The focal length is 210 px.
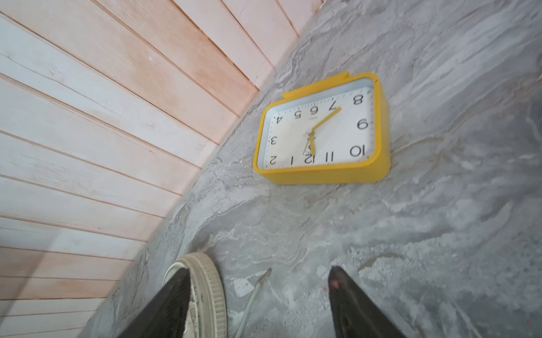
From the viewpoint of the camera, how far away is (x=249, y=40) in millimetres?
339

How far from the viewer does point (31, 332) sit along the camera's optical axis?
18.73 inches

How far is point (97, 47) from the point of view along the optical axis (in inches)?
10.32

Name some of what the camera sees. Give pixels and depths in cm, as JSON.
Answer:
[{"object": "yellow clock", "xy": [323, 131], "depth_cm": 22.6}]

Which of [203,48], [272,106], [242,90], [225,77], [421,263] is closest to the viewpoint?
[421,263]

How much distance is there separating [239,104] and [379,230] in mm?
312

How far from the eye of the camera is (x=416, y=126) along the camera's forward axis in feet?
0.68

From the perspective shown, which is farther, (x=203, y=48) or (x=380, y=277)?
(x=203, y=48)

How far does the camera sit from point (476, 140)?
17.8 cm

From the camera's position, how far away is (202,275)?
10.26 inches

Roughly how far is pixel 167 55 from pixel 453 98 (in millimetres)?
358

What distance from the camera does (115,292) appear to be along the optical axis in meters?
0.48

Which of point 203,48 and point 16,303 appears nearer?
point 203,48

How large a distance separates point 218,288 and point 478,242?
0.837 feet

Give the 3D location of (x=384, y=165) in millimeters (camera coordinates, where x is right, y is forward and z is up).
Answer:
(104, 194, 3)

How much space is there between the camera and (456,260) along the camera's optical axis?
0.16 m

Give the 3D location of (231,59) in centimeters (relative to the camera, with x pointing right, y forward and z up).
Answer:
(-6.9, 34.5, 17.6)

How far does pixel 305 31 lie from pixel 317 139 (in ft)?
0.80
